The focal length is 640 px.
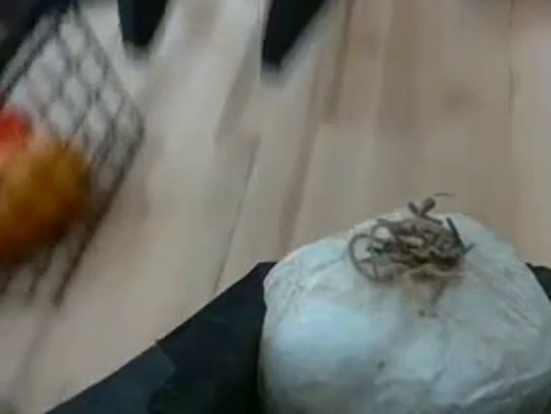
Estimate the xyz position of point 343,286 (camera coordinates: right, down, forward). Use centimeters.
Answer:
(0.9, 1.1, 8.6)

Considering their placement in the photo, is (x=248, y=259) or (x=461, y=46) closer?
(x=248, y=259)

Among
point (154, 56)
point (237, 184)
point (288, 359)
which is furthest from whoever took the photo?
point (154, 56)

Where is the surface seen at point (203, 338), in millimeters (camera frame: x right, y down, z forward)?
(-8, 16, 79)

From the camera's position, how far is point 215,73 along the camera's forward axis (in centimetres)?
54.2

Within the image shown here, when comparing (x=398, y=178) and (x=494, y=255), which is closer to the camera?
(x=494, y=255)

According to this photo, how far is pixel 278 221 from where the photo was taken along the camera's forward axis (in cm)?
40.1

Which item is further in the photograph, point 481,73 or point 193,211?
point 193,211

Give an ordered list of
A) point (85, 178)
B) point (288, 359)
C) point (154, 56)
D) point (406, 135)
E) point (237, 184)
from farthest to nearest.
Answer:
point (154, 56), point (85, 178), point (237, 184), point (406, 135), point (288, 359)

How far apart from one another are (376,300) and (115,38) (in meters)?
0.633

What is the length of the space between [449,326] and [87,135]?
519 millimetres

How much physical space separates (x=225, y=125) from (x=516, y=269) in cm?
41.3

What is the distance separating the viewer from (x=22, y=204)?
0.454 meters

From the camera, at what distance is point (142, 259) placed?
0.434m

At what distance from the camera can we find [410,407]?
75 millimetres

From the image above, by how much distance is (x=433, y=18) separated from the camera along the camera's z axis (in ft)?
1.526

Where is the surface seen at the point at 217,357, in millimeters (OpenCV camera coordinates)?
(-6, 17, 74)

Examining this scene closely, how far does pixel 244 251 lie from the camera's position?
39.7 cm

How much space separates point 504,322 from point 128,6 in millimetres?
209

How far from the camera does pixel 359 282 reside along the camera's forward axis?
3.37 inches

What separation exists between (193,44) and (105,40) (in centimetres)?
12.9

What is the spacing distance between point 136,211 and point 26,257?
0.090 meters

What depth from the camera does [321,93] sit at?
1.524 ft
